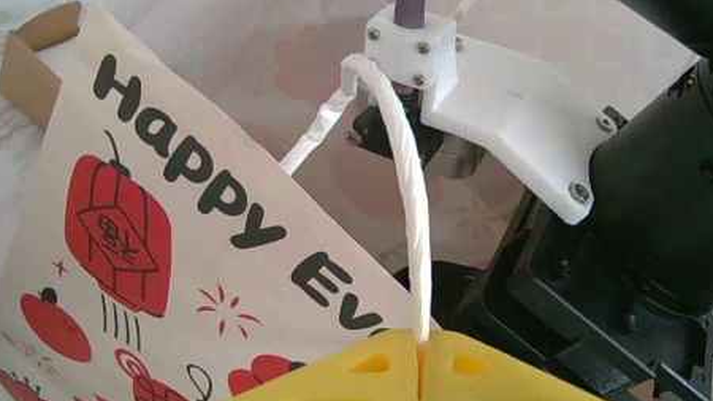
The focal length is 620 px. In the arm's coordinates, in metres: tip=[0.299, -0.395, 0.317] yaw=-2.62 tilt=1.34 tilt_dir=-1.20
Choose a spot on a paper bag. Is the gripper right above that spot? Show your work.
Paper bag: at (149, 224)
Spot straight below the gripper: below the image
Error right in the image ~ -0.041 m
Error up in the image ~ 0.072 m
Image right, in the arm's axes = (cos(yaw), sin(yaw)) = (cos(-2.62), sin(-2.62)) = (-0.867, -0.498)
Image up, in the arm's axes = (-sin(yaw), cos(yaw)) = (0.498, -0.867)
Move = error right * image right + error up * image up = -0.041 * (-0.867, -0.498) + 0.072 * (0.498, -0.867) = (0.071, -0.042) m
Target = tip + move = (0.299, -0.395) + (0.071, -0.042) = (0.370, -0.437) m
Distance to move = sqrt(0.071**2 + (-0.042)**2) = 0.082 m
Lined up (within 0.02 m)? 0.082 >= 0.02, so no
